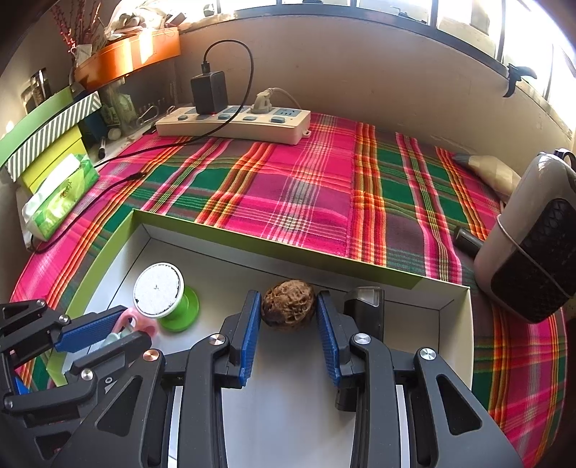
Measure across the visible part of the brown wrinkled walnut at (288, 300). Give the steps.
Physical span ≈ 2.6 cm
Edge pixels: (288, 280), (288, 329)
Span in the image = 329 − 280 = 49 px
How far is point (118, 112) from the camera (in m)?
0.297
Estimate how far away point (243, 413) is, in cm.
9.3
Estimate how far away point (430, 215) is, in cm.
19.0
